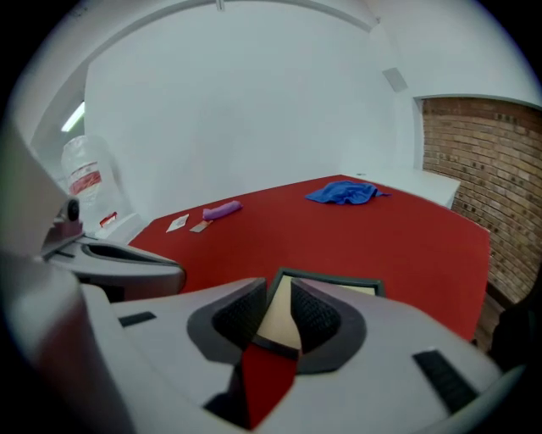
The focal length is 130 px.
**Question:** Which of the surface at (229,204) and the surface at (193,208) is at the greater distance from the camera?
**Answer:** the surface at (193,208)

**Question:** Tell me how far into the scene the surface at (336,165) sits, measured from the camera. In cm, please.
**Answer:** 75 cm

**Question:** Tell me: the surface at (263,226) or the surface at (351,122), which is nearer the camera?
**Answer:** the surface at (263,226)

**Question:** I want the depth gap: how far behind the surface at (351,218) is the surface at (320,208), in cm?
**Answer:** 8 cm

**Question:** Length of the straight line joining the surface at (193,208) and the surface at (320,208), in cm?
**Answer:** 63 cm

